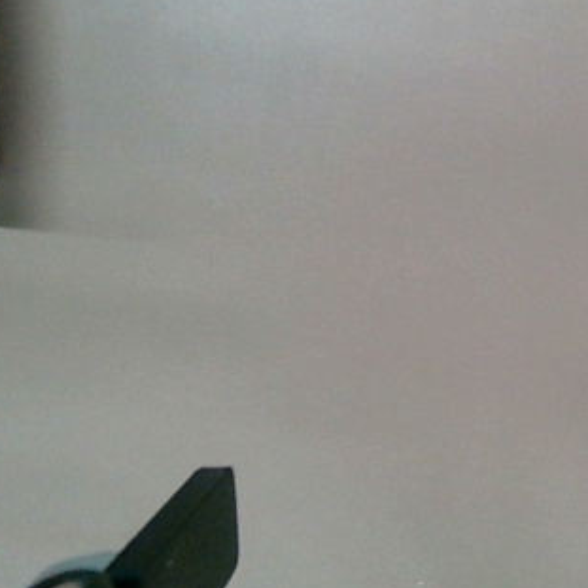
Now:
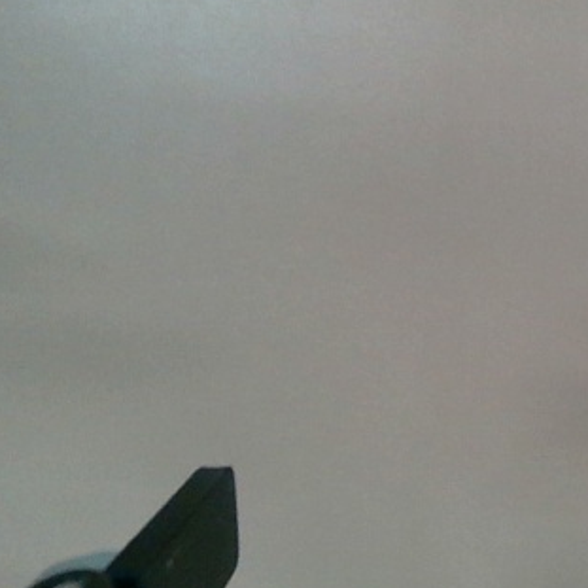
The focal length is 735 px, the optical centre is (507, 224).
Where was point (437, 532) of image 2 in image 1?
[541, 490]
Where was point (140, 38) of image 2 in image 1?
[271, 3]
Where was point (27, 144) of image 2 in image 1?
[167, 104]
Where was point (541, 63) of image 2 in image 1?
out of view
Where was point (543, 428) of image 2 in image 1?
out of view
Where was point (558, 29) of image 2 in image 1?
out of view
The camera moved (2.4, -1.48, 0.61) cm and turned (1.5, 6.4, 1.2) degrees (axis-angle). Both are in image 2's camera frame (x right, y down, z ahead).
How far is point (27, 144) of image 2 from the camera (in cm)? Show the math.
Match in image 1: (167, 104)
Lens distortion: too large to triangulate
Depth ≈ 56.2 cm
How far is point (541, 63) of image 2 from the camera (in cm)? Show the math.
Match in image 1: out of view, so can't triangulate
Depth ≈ 56.1 cm
